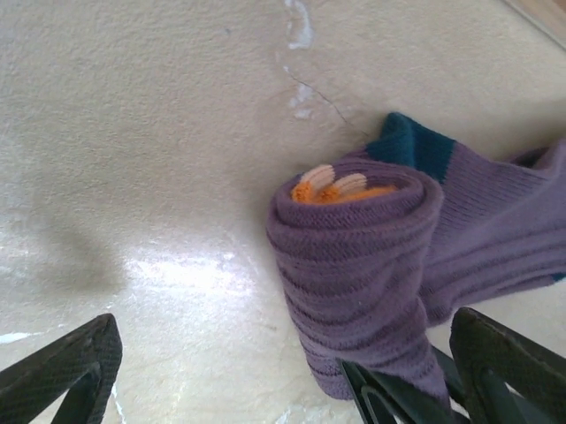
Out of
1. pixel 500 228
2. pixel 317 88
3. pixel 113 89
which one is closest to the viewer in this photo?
pixel 113 89

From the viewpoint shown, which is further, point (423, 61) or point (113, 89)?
point (423, 61)

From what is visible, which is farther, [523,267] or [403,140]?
[523,267]

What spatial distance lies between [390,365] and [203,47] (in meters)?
0.104

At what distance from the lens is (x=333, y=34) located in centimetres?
11.0

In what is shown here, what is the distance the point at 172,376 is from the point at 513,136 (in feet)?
0.578

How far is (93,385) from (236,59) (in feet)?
0.313

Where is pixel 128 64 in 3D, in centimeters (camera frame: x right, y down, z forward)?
(-4.1, -4.0, 9.3)

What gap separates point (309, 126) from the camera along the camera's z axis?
11.7 cm

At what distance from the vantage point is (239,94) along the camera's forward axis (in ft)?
0.348

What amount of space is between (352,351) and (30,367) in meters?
0.075

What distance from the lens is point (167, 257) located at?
0.376 ft

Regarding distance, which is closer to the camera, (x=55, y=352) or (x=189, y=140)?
(x=55, y=352)

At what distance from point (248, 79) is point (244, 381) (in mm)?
118

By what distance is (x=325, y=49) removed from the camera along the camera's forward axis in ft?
0.363

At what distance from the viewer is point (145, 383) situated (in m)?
0.127

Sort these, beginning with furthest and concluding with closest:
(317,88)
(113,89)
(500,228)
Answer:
(500,228) > (317,88) > (113,89)

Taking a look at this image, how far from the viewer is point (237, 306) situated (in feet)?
0.428

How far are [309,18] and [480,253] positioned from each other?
0.393 ft

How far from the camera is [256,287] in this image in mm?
131

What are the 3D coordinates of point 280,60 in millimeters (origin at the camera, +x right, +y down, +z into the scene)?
(0, -47, 107)

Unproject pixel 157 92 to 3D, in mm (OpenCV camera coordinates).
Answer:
(-35, -34, 98)

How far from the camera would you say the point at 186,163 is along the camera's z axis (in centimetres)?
10.7
